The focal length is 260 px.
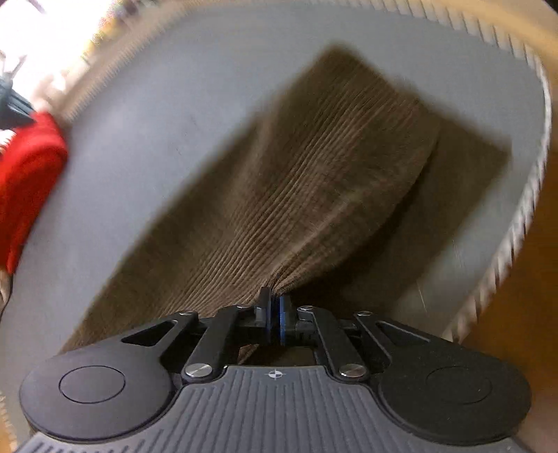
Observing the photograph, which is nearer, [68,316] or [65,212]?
[68,316]

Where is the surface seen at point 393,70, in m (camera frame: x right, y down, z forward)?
(0.146, -0.210, 0.262)

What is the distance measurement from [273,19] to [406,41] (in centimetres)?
32.1

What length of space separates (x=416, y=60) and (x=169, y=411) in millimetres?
400

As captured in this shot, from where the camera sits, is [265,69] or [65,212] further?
[65,212]

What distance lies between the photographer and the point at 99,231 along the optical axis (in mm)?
398

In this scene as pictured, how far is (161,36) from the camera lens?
0.771 meters

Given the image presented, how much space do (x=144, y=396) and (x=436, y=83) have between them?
362mm

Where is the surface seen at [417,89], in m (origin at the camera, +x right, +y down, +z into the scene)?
(0.162, -0.172, 0.240)

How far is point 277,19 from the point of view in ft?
1.397

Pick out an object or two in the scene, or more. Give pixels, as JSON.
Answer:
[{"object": "pants", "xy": [296, 195]}]

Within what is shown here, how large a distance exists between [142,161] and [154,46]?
73.7 centimetres

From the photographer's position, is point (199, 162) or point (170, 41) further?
point (170, 41)

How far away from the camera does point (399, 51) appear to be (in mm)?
270

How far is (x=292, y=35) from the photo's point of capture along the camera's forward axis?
1.228 feet

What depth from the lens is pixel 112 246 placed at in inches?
14.17

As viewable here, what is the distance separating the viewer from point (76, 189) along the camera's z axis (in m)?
0.531

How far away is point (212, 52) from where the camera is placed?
0.469 m
